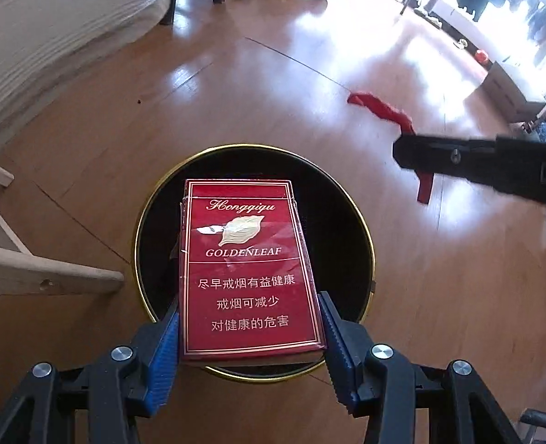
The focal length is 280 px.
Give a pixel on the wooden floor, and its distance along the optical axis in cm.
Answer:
(248,91), 72.9 cm

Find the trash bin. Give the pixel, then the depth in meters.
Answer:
(359, 224), 0.323 meters

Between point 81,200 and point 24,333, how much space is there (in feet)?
0.978

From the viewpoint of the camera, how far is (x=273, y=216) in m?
0.134

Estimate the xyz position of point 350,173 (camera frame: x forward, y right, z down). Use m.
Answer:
(0.704, 0.201, -0.124)

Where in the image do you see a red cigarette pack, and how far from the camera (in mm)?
(248, 270), 114 mm

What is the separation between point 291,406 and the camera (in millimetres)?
446

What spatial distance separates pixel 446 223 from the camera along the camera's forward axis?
75.2cm

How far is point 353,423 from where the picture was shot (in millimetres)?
456

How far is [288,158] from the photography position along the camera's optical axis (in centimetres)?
32.9

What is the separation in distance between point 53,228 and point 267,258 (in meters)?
0.538

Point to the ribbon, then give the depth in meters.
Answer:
[382,112], 0.155 meters

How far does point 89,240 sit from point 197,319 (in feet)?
1.578

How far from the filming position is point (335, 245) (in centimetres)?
36.0

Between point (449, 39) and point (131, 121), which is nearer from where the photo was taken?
point (131, 121)

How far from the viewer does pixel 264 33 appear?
898 mm

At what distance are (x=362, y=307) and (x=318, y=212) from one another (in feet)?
0.452

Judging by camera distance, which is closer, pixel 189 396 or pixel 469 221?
pixel 189 396

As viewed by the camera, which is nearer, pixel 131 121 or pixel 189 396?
pixel 189 396

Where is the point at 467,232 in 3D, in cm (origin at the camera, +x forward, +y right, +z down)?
(77.1, 64.4, 3.0)

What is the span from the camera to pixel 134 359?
68mm
